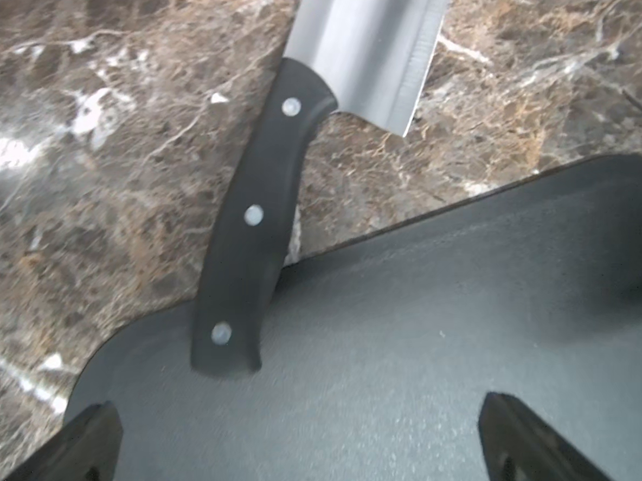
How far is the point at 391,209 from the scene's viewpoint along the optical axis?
0.565ft

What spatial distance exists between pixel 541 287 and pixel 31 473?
188 mm

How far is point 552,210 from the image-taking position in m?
0.173

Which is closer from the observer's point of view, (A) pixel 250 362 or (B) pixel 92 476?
(B) pixel 92 476

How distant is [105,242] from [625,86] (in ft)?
0.832

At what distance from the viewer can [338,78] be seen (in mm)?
161

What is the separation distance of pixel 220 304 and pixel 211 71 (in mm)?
105

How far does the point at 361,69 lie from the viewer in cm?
16.2

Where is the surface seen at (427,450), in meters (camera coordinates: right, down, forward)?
(0.046, 0.087, 0.174)

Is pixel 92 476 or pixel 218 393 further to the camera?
pixel 218 393

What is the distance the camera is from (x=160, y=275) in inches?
6.74

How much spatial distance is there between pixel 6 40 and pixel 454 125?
0.227 metres

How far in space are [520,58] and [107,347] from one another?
0.234 m

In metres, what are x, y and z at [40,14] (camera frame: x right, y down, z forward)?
(-0.144, -0.108, 0.168)

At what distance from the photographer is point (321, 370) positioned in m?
0.172

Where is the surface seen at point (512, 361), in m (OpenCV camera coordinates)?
(0.084, 0.050, 0.174)

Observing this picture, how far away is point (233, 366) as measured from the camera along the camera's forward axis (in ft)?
0.552

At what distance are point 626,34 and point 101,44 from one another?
0.825ft

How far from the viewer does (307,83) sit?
0.159 meters

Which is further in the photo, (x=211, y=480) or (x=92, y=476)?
(x=211, y=480)

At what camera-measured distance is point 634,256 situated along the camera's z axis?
0.175 meters
